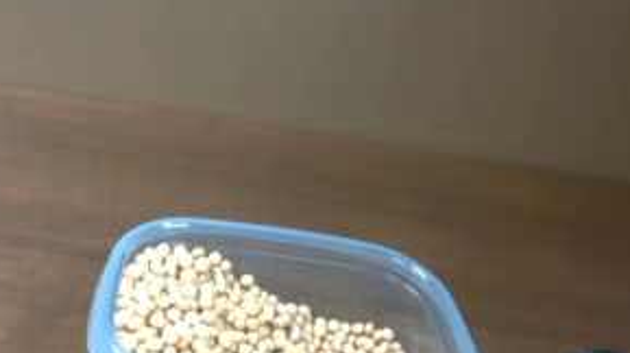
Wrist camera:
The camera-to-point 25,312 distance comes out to 364 millimeters.
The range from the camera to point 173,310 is 291 millimeters.
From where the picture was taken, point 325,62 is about 625 millimeters away.
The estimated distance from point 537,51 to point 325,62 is 189 millimeters.
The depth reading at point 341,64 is 629 millimeters.
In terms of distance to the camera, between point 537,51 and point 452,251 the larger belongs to point 537,51.
